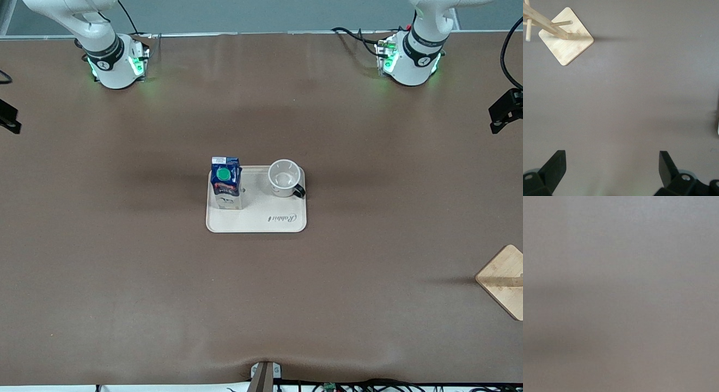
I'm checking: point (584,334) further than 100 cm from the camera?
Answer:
No
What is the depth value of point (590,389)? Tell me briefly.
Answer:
Estimated at 66.2 cm.
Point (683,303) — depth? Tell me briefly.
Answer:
Maybe 63.9 cm.
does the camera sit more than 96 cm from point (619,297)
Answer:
No
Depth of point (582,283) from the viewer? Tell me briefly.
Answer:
The camera is 62.5 cm from point (582,283).
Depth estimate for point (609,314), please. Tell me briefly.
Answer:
63.7 cm or so.
